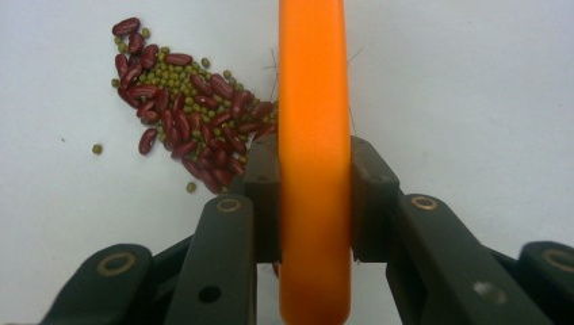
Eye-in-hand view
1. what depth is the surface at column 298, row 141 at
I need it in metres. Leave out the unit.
0.074
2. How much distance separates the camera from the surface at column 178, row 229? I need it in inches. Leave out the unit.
6.0
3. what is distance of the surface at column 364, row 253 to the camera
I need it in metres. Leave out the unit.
0.079
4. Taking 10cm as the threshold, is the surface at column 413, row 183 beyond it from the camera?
yep
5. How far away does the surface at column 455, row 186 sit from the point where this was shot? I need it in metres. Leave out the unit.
0.154
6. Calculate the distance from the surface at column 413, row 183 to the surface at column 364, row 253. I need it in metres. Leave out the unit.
0.090
